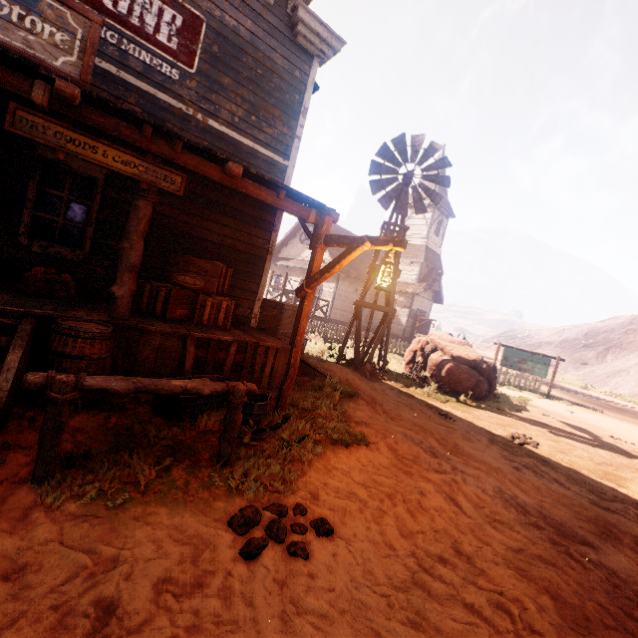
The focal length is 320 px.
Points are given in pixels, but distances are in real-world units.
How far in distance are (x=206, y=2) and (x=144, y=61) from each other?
71.2 inches

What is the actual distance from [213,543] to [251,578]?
409mm

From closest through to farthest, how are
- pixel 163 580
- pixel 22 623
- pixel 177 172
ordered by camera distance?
pixel 22 623 < pixel 163 580 < pixel 177 172

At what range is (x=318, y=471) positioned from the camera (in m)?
3.88

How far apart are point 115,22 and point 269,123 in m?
3.04

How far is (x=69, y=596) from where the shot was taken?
72.3 inches

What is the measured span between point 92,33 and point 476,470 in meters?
8.03

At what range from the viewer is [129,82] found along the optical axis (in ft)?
18.7

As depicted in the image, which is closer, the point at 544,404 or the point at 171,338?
the point at 171,338

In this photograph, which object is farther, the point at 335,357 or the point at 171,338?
the point at 335,357

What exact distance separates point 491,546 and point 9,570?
3951 millimetres

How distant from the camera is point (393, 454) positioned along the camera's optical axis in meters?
4.98

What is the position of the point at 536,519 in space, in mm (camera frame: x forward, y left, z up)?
(4016, -2742, -2529)

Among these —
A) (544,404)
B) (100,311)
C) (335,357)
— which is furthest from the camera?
(544,404)

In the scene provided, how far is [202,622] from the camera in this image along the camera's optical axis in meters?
1.87

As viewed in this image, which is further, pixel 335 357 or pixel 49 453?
pixel 335 357

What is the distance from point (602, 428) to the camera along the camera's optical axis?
477 inches

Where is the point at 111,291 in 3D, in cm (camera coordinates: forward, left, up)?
(461, 301, 40)

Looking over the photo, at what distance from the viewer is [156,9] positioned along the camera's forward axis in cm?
575

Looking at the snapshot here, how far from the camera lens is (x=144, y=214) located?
182 inches

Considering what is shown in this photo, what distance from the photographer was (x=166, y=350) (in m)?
5.10

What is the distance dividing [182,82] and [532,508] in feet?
30.2

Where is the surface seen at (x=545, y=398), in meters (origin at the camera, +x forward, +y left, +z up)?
(16.95, -12.05, -4.21)
